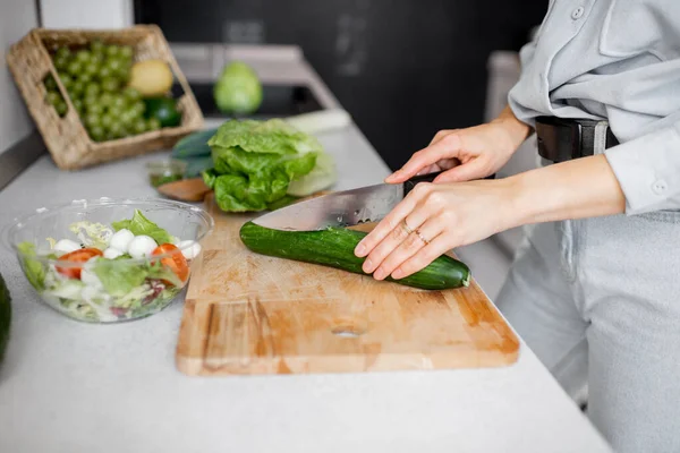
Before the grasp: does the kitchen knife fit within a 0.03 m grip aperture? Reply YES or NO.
NO.
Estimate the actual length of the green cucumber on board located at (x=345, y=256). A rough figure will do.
0.3 m.
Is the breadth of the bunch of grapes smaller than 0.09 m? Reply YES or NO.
NO.
